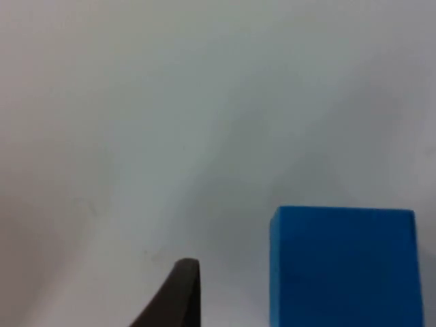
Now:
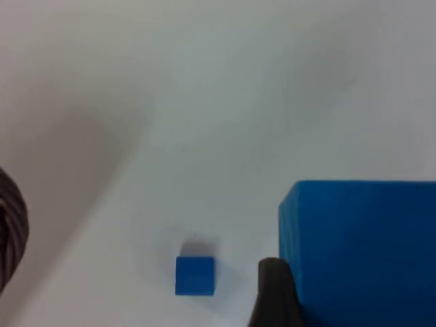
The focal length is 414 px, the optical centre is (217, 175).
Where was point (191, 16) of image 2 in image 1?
[166, 39]
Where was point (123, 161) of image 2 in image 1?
[45, 272]
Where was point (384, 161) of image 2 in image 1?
out of view
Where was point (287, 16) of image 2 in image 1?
[316, 39]
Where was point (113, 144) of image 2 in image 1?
[30, 242]
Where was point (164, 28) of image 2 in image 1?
[124, 58]
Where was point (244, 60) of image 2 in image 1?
[250, 106]
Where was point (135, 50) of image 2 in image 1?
[77, 91]
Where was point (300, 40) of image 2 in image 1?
[337, 76]
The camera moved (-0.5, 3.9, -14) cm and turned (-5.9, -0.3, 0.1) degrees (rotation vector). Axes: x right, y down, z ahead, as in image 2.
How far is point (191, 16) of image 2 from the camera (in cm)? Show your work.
Same point in image 1: (166, 39)
Lens distortion: small
Without the rotation = (166, 39) rotated by (5.9, 0.3, -0.1) degrees = (166, -10)
Shift in y = -10 - 16 = -26 px
Pixels from centre = -10 - 175 = -185 px
Depth = (focal length * move down - pixels from centre * move ahead) / shift = (414 * 3.9 - (-185) * (-14)) / (-26) = (1614.6 - 2590) / (-26) = -975.4 / (-26) = 37.5 cm
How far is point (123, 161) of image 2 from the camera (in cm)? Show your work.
Same point in image 1: (45, 272)
Lens distortion: small
Without the rotation = (45, 272) rotated by (5.9, 0.3, -0.1) degrees = (51, 228)
Shift in x = 51 - 123 = -72 px
Pixels from centre = 51 - 217 = -166 px
Depth = (focal length * move right - pixels from centre * move ahead) / shift = (414 * (-0.5) - (-166) * (-14)) / (-72) = (-207 - 2324) / (-72) = -2531 / (-72) = 35.2 cm
